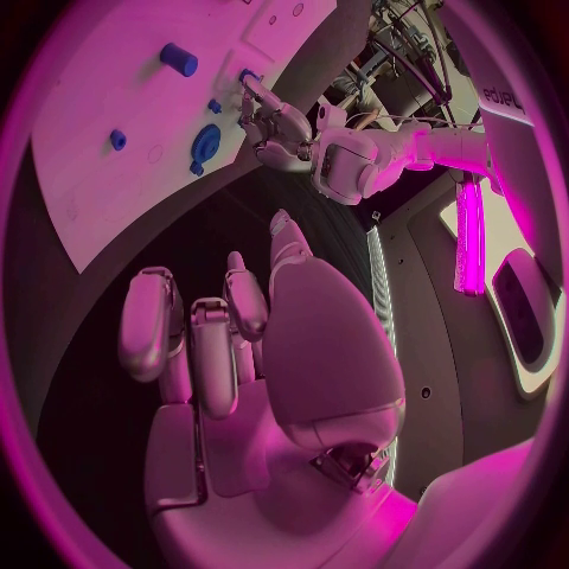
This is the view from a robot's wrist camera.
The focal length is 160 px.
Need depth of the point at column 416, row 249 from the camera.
It's about 1627 mm away.
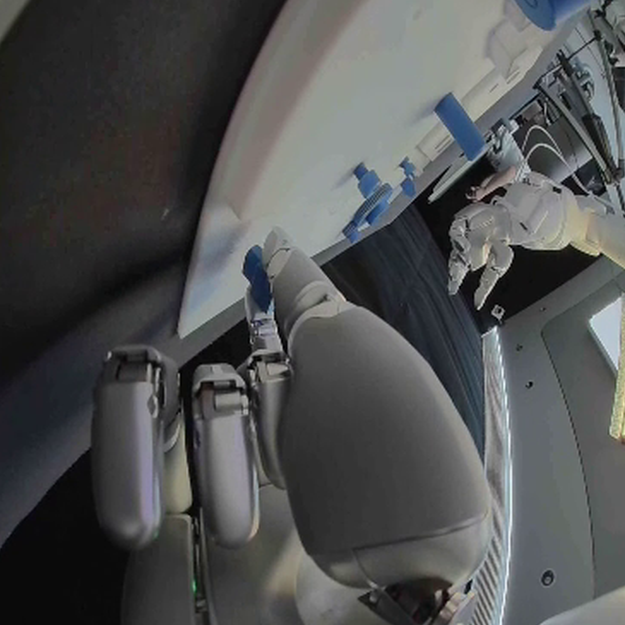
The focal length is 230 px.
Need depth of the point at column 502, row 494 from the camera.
It's about 1044 mm away.
